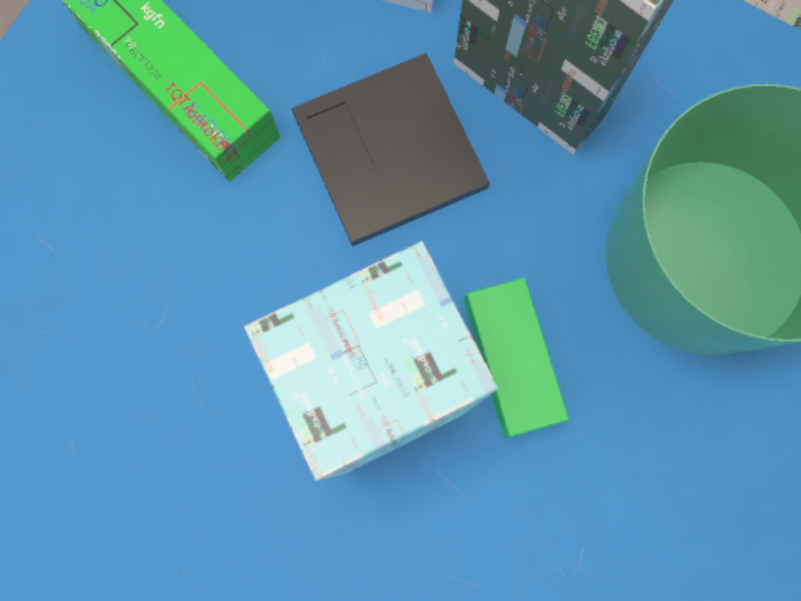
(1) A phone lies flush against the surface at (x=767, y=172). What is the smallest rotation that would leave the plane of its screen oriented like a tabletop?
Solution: 85°
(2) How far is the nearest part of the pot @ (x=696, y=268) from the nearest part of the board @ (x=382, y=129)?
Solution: 8 centimeters
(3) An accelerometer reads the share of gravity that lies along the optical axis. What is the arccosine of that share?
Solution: 11°
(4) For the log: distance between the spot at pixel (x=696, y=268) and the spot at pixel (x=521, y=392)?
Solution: 15 centimeters
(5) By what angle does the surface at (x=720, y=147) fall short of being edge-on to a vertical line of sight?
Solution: 4°
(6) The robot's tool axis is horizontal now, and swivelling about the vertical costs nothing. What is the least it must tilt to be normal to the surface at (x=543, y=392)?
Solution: 90°
